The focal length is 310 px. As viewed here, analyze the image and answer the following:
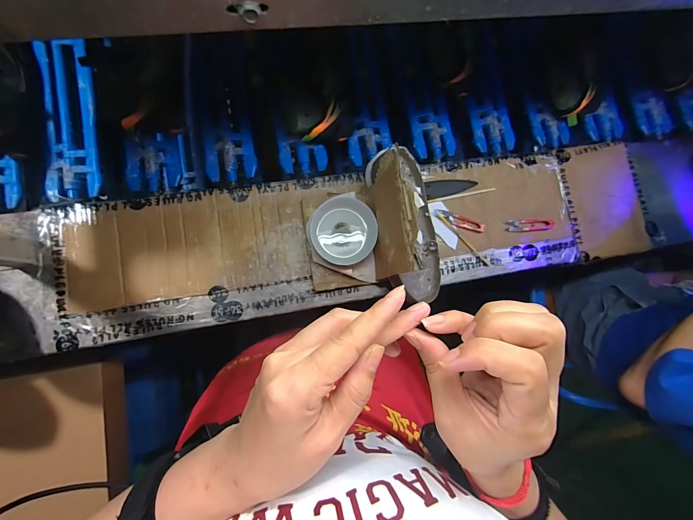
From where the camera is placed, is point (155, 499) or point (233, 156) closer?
point (155, 499)

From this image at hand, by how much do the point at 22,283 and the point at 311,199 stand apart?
494 millimetres

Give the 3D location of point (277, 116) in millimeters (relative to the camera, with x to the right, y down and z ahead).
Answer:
(-135, -282, 613)

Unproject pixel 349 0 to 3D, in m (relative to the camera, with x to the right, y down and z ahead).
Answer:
(0.003, -0.226, 0.272)

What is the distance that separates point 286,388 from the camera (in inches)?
6.20

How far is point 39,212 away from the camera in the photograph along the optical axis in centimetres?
52.2

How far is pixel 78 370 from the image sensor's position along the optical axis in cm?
62.3

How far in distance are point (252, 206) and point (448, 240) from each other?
0.372 m

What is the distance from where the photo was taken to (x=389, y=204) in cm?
46.1

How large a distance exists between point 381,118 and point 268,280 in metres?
0.409

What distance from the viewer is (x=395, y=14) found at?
29.3cm

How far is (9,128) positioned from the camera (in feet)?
1.780

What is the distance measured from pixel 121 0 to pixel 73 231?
43.4 cm

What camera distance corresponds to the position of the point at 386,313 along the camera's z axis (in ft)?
0.580

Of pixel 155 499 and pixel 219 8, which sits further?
pixel 219 8

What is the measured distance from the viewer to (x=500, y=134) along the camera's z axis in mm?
688

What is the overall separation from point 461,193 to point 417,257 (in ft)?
0.615

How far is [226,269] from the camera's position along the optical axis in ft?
1.805

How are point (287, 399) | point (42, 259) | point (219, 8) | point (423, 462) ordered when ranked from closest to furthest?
point (287, 399) < point (423, 462) < point (219, 8) < point (42, 259)

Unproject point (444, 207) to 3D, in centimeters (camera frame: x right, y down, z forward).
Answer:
(19.0, -10.2, 60.7)

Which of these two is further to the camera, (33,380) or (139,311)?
(33,380)

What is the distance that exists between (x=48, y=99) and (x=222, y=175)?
350 millimetres

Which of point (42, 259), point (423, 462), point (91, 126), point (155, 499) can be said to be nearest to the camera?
point (155, 499)
